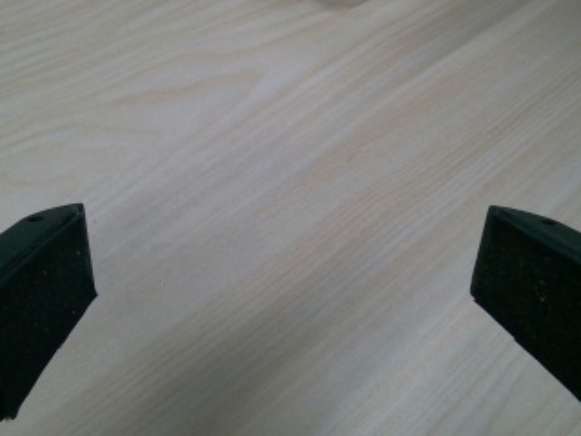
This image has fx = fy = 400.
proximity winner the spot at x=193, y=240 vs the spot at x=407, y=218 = the spot at x=193, y=240
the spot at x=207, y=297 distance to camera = 0.139 metres
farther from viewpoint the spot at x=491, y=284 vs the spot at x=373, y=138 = the spot at x=373, y=138
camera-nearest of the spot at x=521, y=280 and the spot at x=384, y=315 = the spot at x=521, y=280
